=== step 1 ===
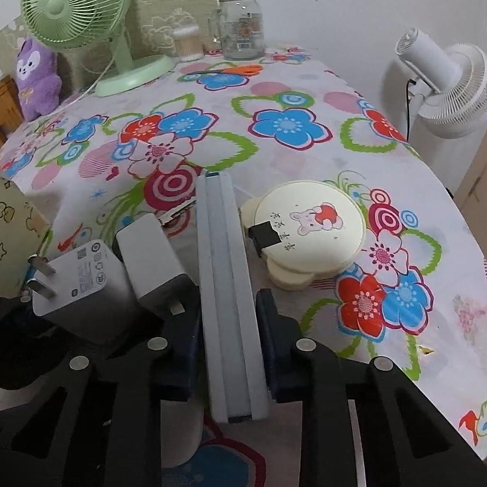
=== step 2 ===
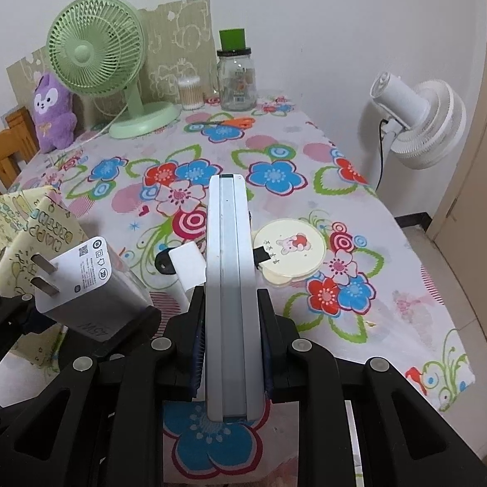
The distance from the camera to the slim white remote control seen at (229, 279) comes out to 0.101 metres.
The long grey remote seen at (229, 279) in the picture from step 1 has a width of 0.020 metres.
